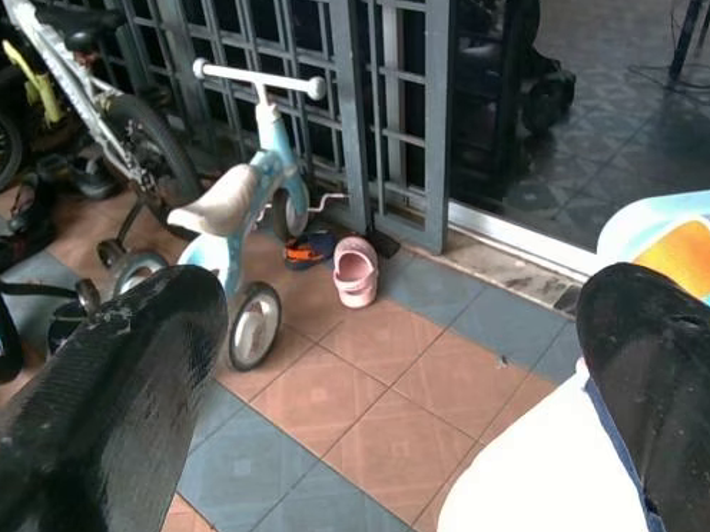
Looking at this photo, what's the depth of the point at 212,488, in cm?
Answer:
Its depth is about 102.9 centimeters.
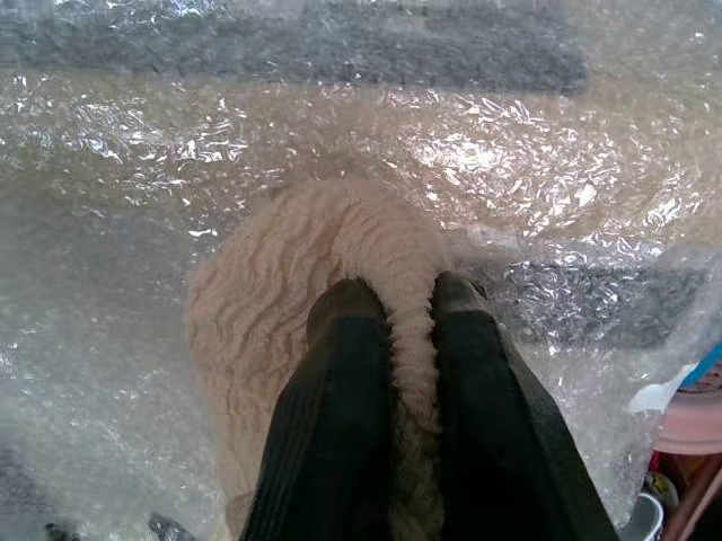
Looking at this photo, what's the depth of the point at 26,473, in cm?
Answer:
Its depth is about 29.5 centimeters.
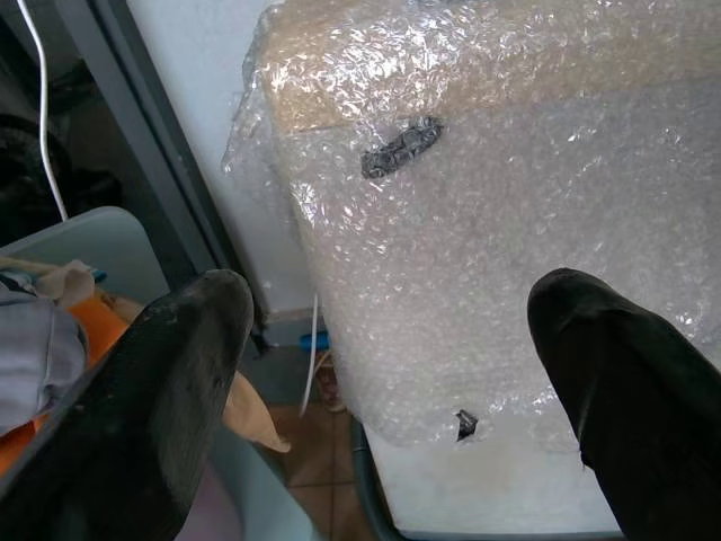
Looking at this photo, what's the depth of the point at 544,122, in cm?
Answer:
Its depth is about 27.5 centimeters.
